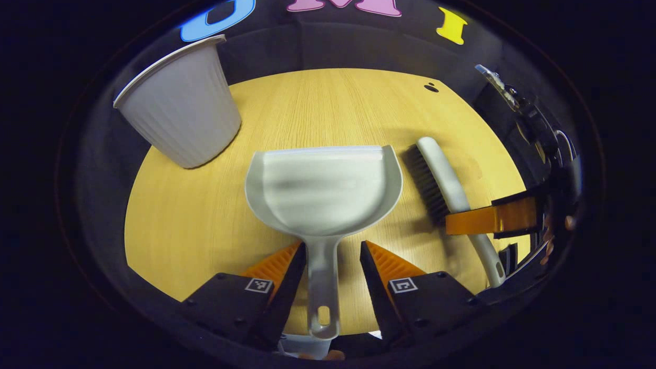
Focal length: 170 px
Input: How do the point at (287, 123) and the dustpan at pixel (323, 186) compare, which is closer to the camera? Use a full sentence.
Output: Of the dustpan at pixel (323, 186) and the point at (287, 123), the one nearer the lens is the dustpan at pixel (323, 186).
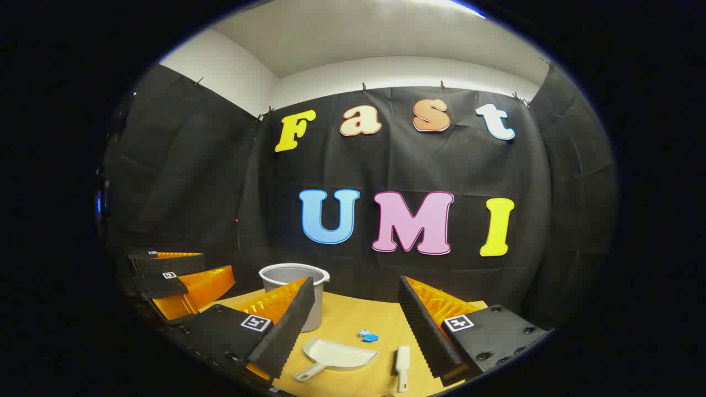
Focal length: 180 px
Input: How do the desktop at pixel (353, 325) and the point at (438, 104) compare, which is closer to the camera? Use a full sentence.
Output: Of the point at (438, 104) and the desktop at pixel (353, 325), the one nearer the lens is the desktop at pixel (353, 325).
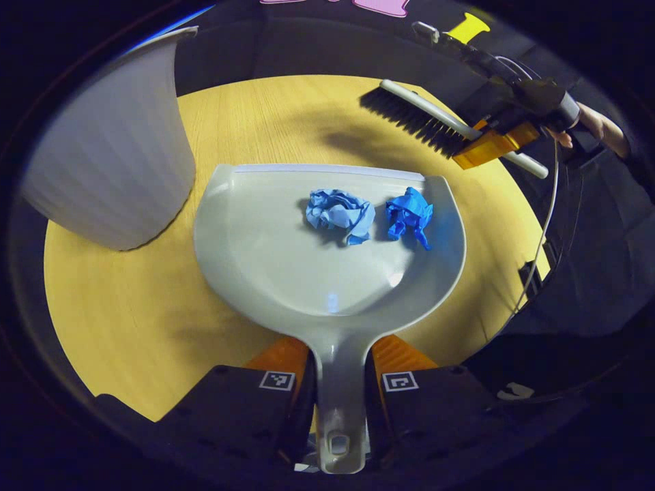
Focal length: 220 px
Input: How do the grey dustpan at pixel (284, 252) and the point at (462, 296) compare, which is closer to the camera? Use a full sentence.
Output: Of the point at (462, 296) and the grey dustpan at pixel (284, 252), the one nearer the lens is the grey dustpan at pixel (284, 252).
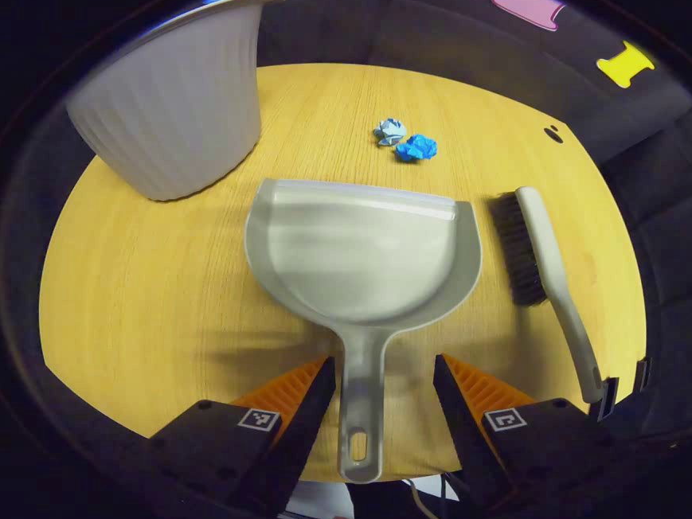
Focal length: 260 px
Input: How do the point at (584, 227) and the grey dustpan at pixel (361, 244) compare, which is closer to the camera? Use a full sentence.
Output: Of the grey dustpan at pixel (361, 244) and the point at (584, 227), the one nearer the lens is the grey dustpan at pixel (361, 244).
